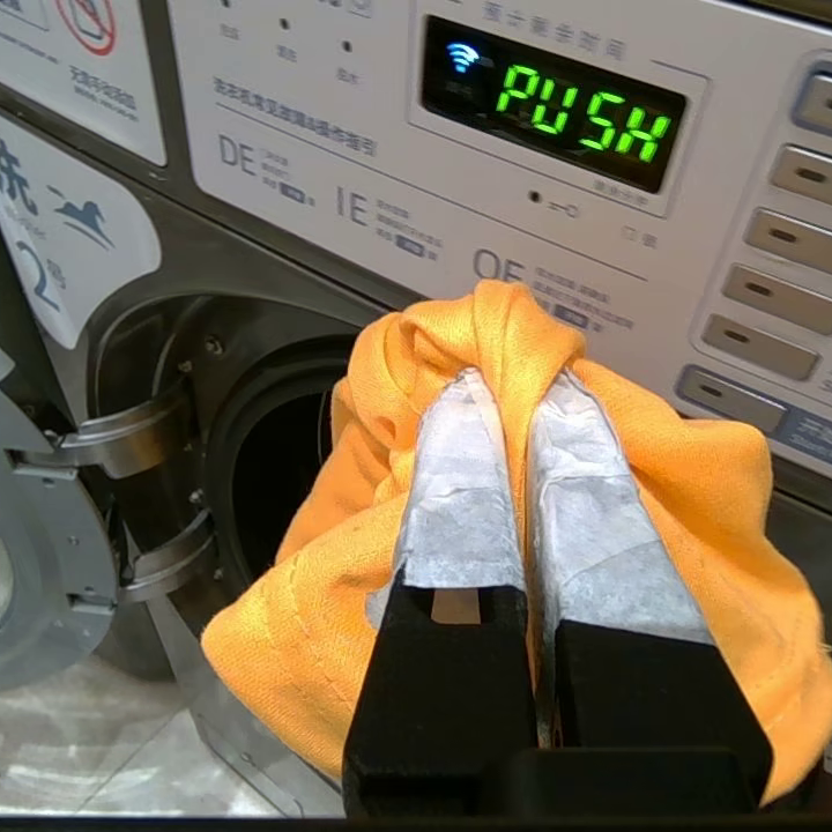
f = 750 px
> Point to the panel display. If it isn't there, say "None".
<584, 110>
